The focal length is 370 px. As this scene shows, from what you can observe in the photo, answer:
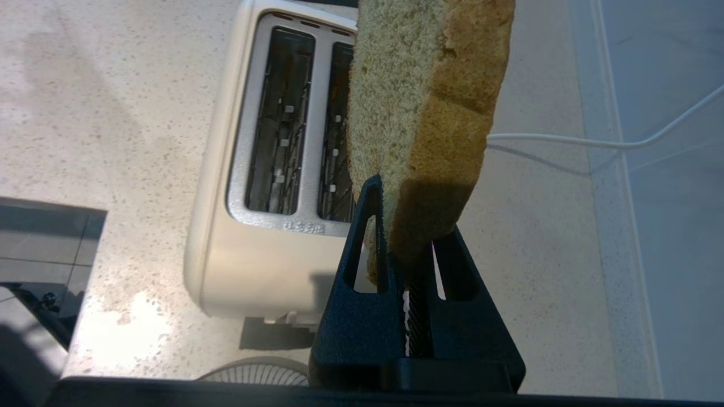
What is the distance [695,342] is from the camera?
0.39 metres

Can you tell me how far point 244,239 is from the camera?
182 millimetres

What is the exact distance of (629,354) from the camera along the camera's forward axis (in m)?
0.44

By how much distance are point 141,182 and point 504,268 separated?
1.319ft

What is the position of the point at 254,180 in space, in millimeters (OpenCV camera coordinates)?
(-58, -13, 196)

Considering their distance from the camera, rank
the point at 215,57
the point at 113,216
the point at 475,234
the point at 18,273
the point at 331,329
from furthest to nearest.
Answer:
the point at 18,273 > the point at 475,234 > the point at 215,57 > the point at 113,216 > the point at 331,329

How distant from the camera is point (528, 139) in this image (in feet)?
1.68

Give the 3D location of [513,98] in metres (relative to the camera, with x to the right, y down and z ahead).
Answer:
(0.218, -0.153, 0.525)

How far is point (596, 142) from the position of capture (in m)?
0.52

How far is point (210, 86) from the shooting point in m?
0.37

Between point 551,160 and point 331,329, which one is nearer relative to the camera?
point 331,329

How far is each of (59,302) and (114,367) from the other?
31.33 inches

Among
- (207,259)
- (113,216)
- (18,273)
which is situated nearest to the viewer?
(207,259)

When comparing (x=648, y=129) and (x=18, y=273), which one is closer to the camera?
(x=648, y=129)

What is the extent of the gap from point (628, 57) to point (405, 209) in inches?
22.75

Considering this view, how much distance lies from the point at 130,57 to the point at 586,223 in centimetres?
58.7

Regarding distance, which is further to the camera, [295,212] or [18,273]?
[18,273]

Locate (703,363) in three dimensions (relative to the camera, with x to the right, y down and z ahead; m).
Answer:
(0.363, 0.169, 0.383)

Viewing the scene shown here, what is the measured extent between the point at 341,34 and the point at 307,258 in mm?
157

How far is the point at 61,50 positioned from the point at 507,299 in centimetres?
53.1

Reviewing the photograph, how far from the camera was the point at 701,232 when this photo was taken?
1.316ft

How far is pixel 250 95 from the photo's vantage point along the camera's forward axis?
0.21 m

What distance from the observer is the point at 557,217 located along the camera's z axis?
489 mm
